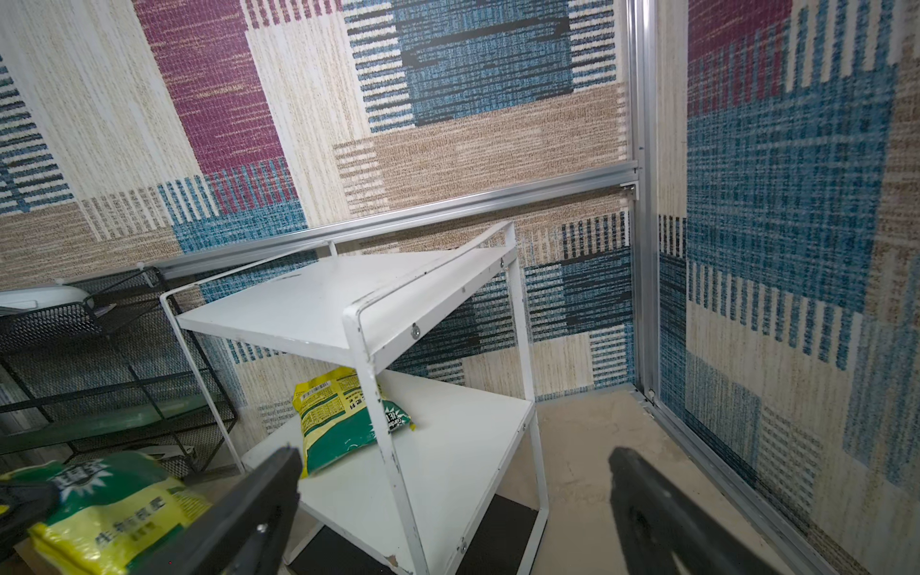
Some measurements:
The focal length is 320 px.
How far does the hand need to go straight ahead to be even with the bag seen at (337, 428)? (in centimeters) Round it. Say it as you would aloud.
twenty centimetres

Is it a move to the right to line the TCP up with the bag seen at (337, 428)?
no

